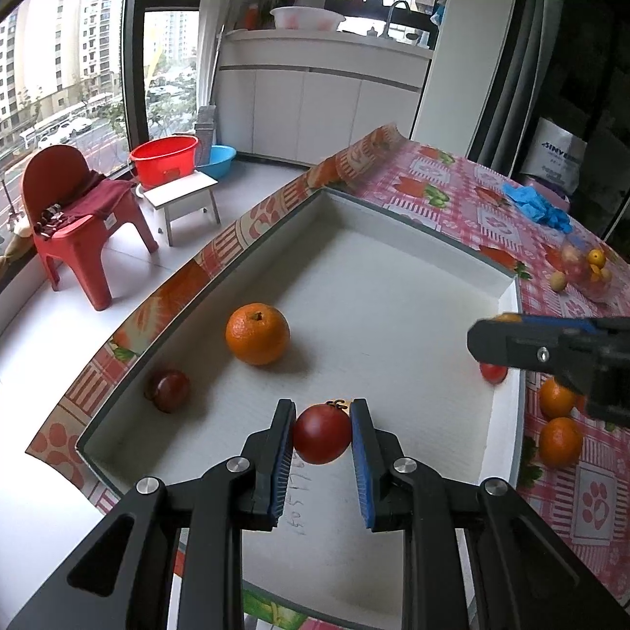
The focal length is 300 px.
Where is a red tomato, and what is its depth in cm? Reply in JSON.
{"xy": [323, 427], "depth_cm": 10.8}
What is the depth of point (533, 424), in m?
0.185
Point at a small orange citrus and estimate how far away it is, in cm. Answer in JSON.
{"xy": [256, 331], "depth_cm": 16.4}
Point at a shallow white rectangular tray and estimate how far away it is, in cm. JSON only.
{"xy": [380, 298], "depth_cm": 23.6}
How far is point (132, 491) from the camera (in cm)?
6.1
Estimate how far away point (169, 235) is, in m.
1.062
